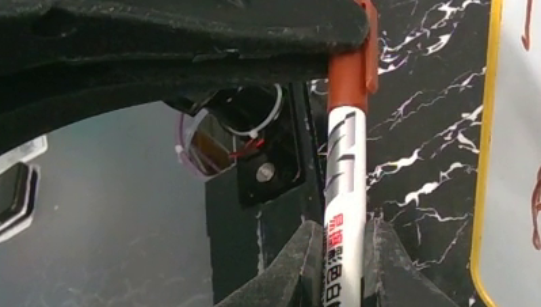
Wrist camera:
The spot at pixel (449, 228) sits 411 millimetres from the camera.
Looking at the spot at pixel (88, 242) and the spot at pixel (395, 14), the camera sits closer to the spot at pixel (395, 14).
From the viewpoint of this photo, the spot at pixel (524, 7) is 243 millimetres away.
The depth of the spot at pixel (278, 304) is 92 millimetres.
